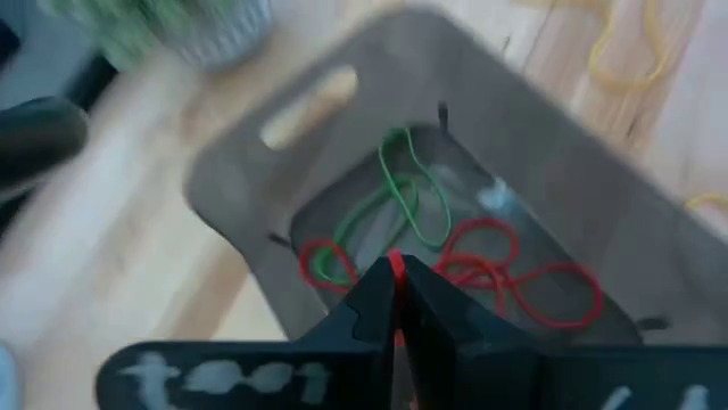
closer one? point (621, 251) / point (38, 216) Point (621, 251) sits closer.
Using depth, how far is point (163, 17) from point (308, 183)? Just about 13.0 cm.
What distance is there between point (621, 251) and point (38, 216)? Somewhere around 41.6 cm.
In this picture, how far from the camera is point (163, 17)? I'd say 21.6 cm.
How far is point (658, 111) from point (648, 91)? Approximately 1.3 cm.
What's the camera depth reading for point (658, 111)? About 20.0 cm from the camera.
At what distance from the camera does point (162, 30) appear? Roughly 22.4 cm from the viewpoint.
